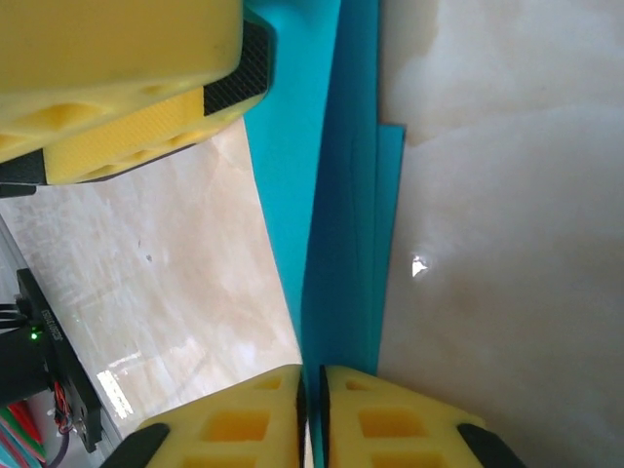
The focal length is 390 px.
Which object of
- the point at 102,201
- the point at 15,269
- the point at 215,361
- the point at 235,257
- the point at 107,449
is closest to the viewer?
the point at 235,257

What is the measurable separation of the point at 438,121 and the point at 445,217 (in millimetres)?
17

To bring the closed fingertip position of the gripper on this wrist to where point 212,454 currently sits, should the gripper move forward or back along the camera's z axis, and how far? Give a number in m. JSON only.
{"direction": "back", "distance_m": 0.035}

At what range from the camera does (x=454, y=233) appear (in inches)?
2.72

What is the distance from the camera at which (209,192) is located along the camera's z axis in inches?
4.84

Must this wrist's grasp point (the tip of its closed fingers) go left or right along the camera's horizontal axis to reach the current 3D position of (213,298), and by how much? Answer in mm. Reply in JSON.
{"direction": "left", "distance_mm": 36}

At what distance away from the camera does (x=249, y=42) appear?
7.6 cm

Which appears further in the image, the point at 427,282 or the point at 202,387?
the point at 202,387

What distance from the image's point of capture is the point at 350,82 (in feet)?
0.235

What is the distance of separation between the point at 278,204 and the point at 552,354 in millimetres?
62

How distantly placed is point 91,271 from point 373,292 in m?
0.215

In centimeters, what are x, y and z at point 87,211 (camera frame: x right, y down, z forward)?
(-12.8, -1.5, 21.6)

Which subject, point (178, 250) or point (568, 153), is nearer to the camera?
point (568, 153)

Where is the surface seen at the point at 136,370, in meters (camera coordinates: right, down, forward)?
(-0.100, 0.075, 0.216)

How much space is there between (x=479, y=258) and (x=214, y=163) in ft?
0.271

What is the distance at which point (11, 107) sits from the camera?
4.5 cm

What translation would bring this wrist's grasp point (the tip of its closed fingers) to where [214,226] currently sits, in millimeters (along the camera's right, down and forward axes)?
(-32, -39, 32)

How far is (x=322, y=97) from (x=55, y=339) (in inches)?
14.56

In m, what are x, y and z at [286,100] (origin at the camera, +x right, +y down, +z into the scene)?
(-0.006, -0.029, 0.082)

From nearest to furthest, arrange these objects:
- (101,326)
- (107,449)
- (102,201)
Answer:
(102,201)
(101,326)
(107,449)

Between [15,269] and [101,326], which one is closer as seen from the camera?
[101,326]

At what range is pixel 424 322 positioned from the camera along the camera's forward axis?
7.7 cm

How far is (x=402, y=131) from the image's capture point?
0.070 m

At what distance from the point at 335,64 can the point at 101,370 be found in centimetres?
28.3

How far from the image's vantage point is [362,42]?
69 mm

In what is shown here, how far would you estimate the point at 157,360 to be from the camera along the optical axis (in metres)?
0.189

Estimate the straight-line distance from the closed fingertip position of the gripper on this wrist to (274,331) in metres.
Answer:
0.025
